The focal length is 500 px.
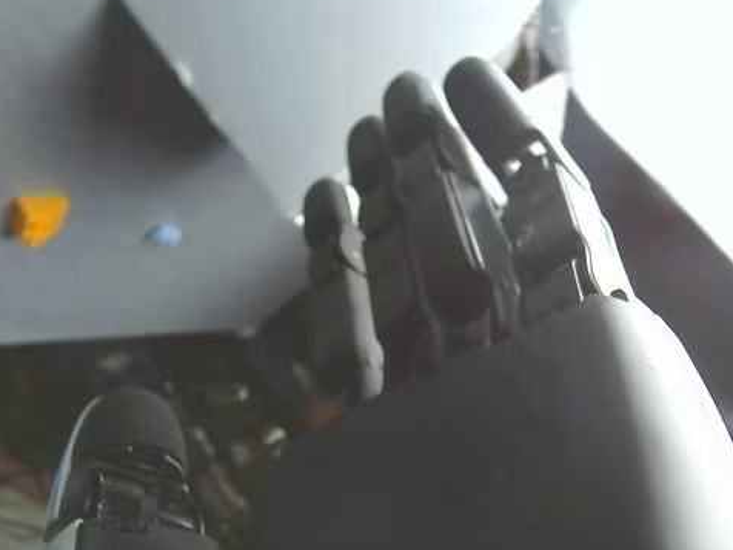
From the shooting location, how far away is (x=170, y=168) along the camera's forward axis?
0.423m

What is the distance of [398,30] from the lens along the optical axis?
8.75 inches

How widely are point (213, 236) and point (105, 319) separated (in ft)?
0.509

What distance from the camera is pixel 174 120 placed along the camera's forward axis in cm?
38.3

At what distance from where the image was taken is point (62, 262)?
0.440 metres

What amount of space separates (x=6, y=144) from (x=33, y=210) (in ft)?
0.186

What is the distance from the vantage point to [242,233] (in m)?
0.597

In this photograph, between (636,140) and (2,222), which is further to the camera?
(636,140)

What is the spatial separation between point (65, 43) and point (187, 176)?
0.166 metres

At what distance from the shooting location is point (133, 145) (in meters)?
0.377

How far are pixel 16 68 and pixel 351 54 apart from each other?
0.621 ft

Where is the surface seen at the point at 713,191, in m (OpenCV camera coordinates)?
(0.323, -0.077, 0.467)

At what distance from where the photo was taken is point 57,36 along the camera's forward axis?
27.8 cm

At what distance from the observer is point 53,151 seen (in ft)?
1.110

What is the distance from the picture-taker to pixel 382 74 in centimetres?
22.3

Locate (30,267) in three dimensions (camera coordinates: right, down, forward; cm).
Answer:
(-27.4, -0.6, 41.8)

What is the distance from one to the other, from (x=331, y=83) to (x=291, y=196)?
5.3 centimetres

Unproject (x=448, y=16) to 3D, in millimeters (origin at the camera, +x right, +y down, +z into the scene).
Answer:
(35, -108, 216)

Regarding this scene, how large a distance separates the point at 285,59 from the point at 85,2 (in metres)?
0.124

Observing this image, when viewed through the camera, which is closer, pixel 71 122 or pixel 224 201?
pixel 71 122
